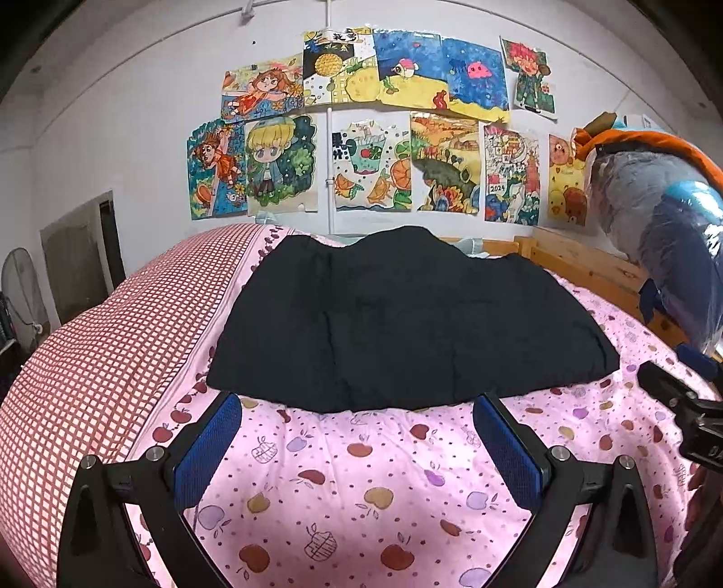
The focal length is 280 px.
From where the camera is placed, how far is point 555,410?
0.227 metres

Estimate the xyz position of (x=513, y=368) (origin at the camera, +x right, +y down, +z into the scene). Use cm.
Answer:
(16.1, 5.8, 25.3)

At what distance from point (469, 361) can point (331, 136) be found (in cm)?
85.4

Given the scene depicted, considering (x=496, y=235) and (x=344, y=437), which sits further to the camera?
(x=496, y=235)

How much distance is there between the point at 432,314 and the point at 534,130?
106.4 cm

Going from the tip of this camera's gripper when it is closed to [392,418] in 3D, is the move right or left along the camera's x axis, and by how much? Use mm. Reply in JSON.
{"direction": "right", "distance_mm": 32}

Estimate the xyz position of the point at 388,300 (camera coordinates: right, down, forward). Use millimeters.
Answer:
(32, -13, 284)

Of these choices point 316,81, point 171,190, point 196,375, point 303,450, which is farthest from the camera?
point 171,190

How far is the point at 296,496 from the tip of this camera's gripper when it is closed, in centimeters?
9.8

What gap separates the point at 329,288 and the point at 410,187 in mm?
714

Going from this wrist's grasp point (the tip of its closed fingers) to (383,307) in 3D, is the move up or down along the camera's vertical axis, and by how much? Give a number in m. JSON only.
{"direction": "up", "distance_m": 0.040}

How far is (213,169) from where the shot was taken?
2.687 feet

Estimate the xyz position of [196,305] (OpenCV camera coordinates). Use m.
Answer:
(-0.207, -0.009, 0.319)

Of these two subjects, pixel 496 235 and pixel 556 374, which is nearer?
pixel 556 374

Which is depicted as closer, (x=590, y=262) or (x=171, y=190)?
(x=590, y=262)

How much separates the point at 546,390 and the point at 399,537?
0.248 m

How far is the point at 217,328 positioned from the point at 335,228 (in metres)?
0.693

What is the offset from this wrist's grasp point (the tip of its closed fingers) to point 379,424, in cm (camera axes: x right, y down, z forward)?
(2.0, 6.3, 10.0)

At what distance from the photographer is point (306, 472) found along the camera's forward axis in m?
0.175

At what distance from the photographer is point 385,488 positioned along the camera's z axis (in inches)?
6.39

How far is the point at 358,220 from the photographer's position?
914mm

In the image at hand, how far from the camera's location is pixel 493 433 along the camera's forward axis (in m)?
0.086

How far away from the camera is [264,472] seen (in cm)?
16.9

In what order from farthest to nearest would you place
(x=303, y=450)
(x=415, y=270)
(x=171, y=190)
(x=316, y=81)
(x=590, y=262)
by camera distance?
(x=171, y=190) → (x=316, y=81) → (x=590, y=262) → (x=415, y=270) → (x=303, y=450)

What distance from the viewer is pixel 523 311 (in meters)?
0.283

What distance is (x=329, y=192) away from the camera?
87.3 cm

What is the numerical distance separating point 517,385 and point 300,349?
225mm
